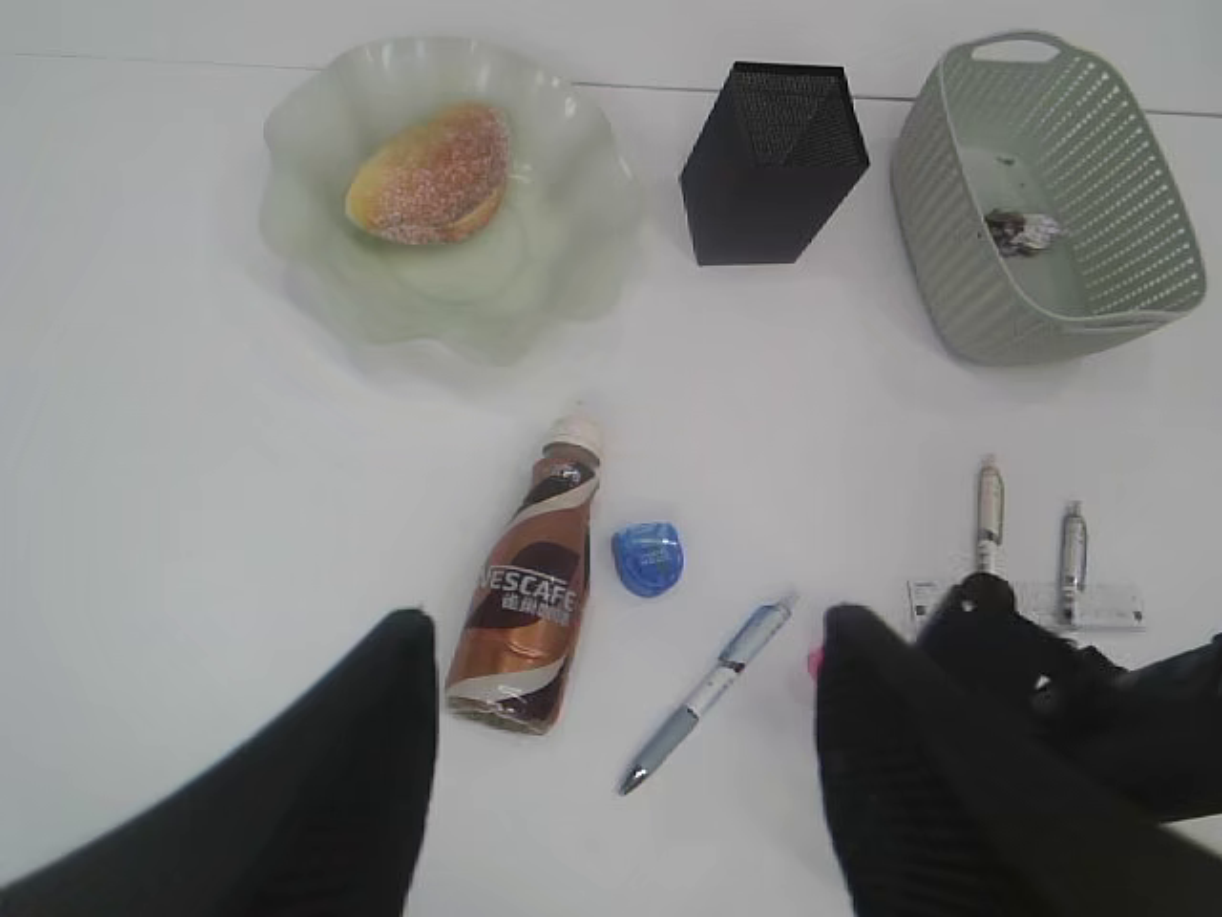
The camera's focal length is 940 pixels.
Width-wise, the translucent blue pencil sharpener comes in at 3.7 centimeters.
The basket at (x=1051, y=134) lies at roughly 69.1 centimeters from the camera.
The translucent blue pencil sharpener lies at roughly 51.9 centimeters from the camera.
